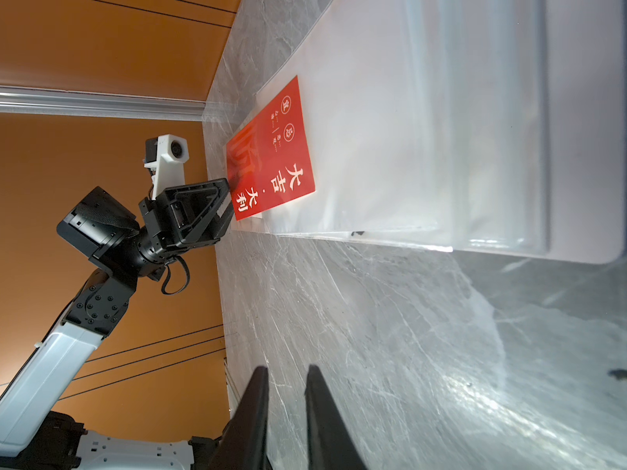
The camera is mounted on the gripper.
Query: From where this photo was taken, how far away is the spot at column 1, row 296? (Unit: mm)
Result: 546 mm
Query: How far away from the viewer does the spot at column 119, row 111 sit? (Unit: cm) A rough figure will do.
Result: 64 cm
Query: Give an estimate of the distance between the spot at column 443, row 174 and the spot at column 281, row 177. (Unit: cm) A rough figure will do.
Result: 15 cm
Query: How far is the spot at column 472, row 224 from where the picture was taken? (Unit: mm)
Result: 126 mm
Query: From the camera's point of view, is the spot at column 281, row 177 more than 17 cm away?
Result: yes
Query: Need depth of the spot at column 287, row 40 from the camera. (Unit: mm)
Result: 262 mm
